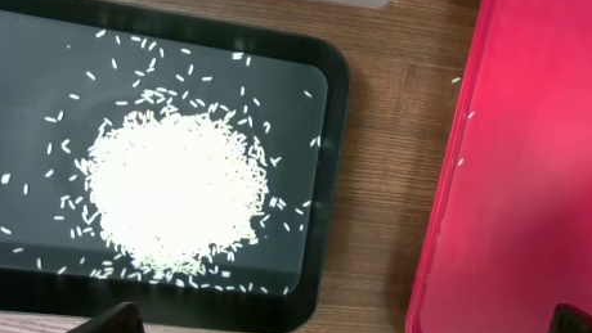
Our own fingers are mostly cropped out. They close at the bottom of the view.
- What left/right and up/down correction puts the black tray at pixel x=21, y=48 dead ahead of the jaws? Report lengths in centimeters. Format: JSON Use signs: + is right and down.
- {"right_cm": -20.6, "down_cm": -3.1}
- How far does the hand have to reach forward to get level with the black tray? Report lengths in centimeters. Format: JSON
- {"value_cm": 19.8}
